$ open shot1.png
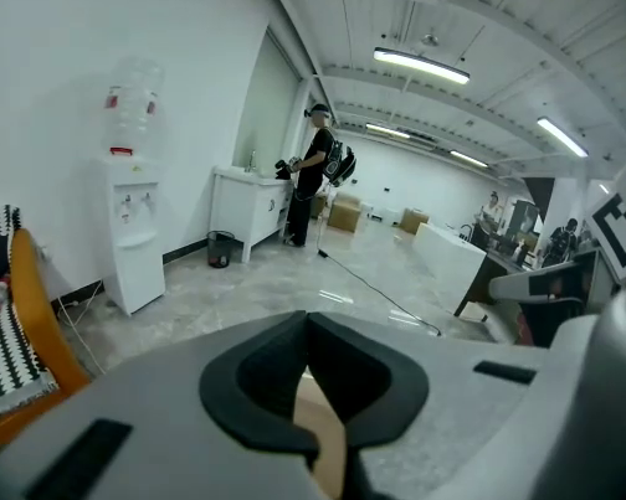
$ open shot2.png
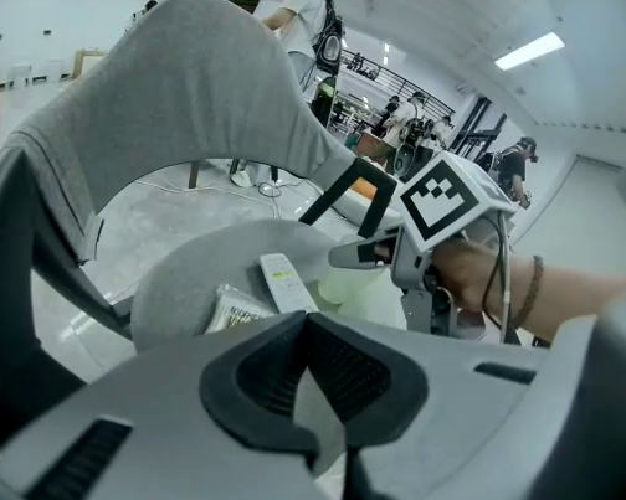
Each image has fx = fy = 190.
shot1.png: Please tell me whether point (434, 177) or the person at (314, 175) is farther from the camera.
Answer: Looks like point (434, 177).
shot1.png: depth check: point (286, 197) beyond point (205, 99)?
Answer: Yes
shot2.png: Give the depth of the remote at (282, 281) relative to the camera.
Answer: The depth is 0.27m.
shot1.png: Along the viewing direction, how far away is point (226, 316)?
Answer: About 1.11m from the camera.
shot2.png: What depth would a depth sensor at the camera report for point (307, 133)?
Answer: That's 0.36m.
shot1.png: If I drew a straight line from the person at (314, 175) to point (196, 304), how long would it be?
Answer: About 1.71m apart.
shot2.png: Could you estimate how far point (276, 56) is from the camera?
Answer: About 0.24m.
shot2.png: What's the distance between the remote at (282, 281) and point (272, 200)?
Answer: Approximately 1.16m.
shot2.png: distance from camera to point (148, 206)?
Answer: It's roughly 0.74m from the lens.
